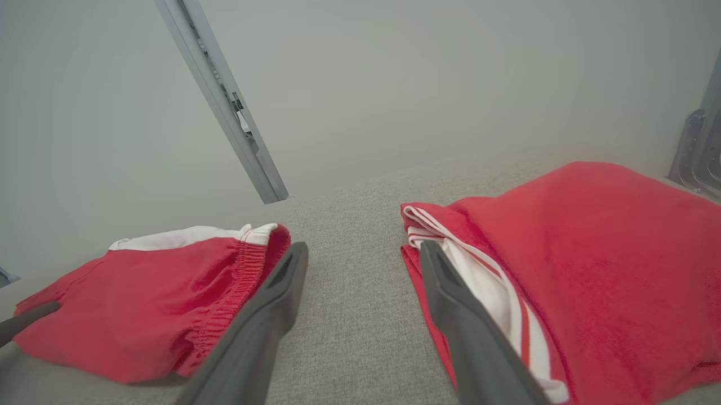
Input: Estimate the distance from the camera to point <575, 283>. Give it in cm. No need to be exact.
Output: 14cm.
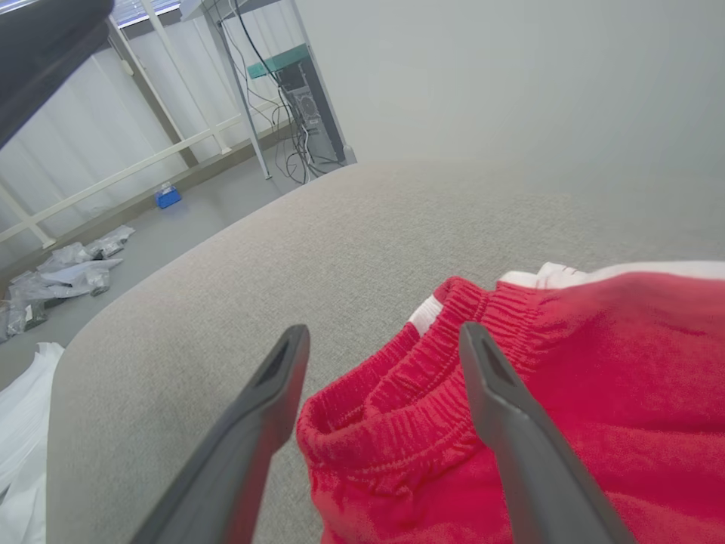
Input: Estimate the distance from the camera to point <179, 159>. Give it in cm. No need to be exact.
Output: 259cm.
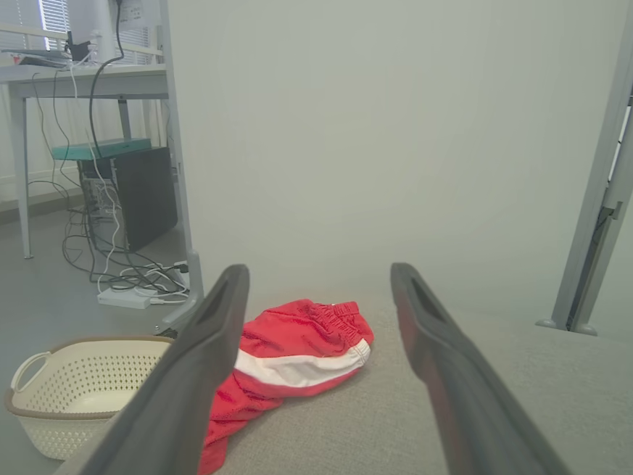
Input: Estimate the distance from the camera to the garment at pixel <296, 357>. Give it in cm. No need to be exact.
Output: 34cm.
